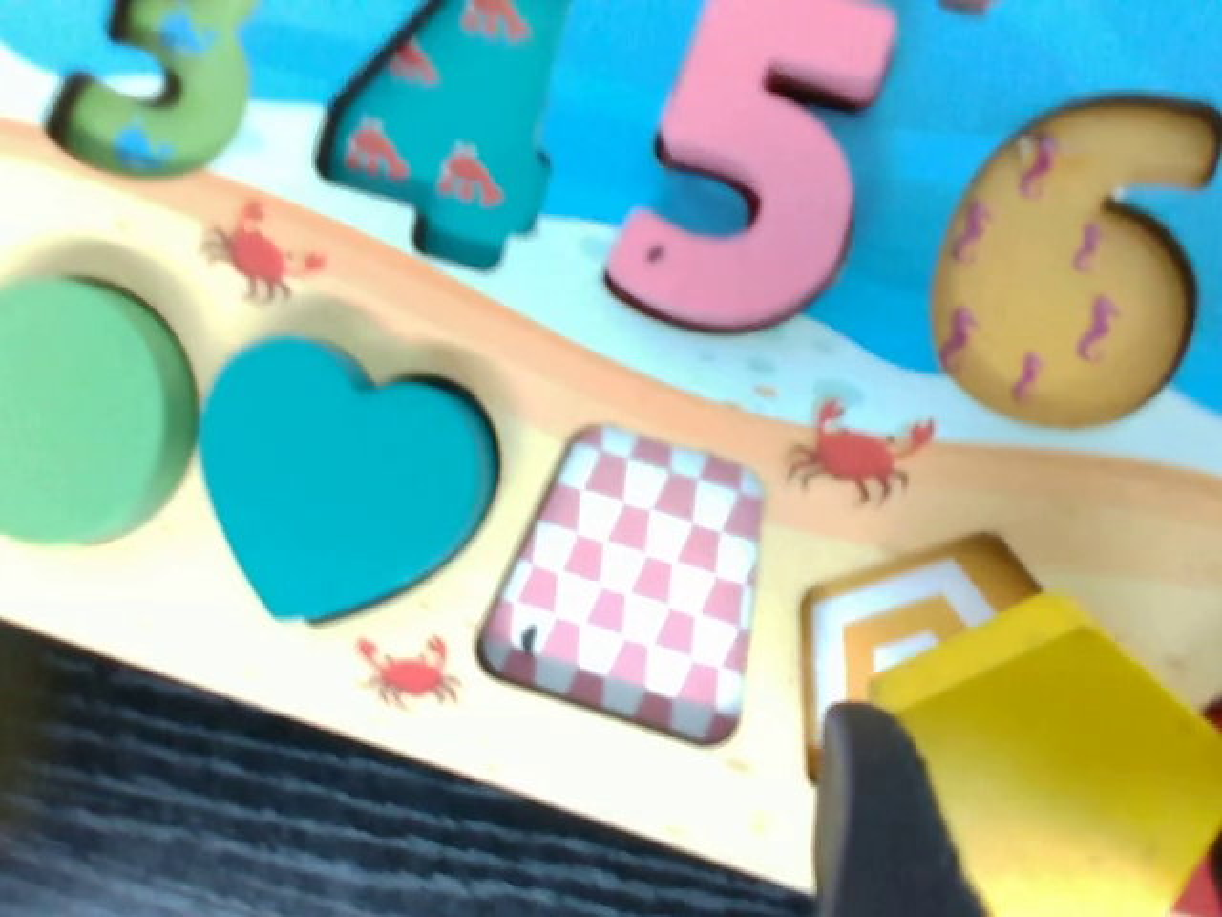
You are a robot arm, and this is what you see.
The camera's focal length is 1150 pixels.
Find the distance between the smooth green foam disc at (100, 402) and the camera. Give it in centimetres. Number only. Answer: 9.7
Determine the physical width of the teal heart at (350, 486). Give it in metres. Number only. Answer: 0.024
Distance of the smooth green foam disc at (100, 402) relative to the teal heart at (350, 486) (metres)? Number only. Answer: 0.022
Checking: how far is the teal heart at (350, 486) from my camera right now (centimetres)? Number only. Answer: 9.5
